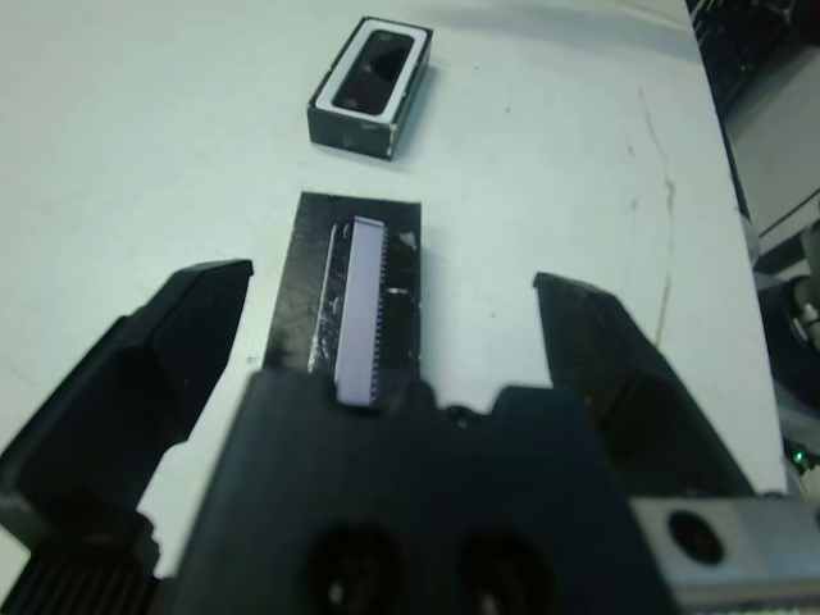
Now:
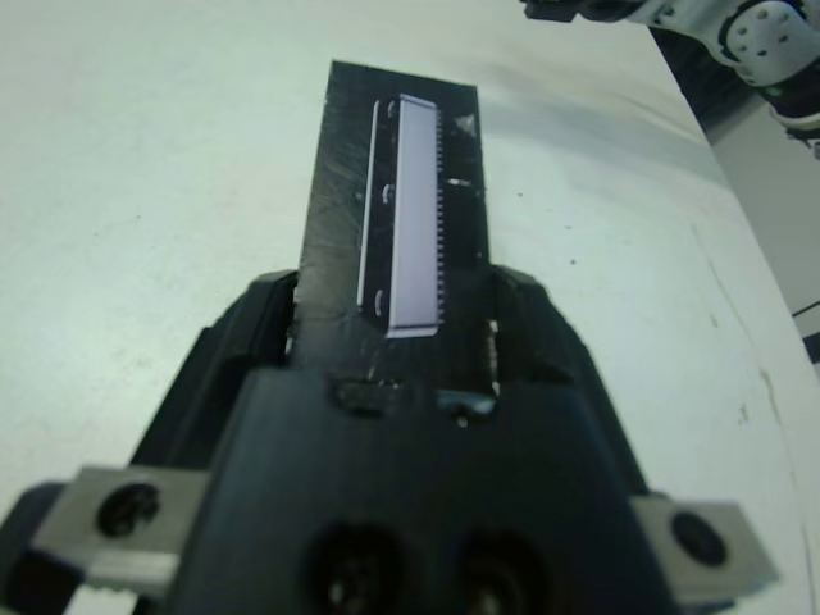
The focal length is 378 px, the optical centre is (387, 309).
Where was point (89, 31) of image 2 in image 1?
out of view
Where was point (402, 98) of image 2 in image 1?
moved
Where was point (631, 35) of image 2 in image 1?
out of view
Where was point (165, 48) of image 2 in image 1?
out of view
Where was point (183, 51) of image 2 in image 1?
out of view
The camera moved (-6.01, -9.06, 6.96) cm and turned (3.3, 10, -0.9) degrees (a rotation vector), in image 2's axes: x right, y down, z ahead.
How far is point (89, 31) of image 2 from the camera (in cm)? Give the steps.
In image 1: out of view, so can't triangulate
Depth by eye ≈ 22.7 cm
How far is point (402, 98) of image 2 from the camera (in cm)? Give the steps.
In image 1: it moved, so can't triangulate
Depth by eye ≈ 15.2 cm
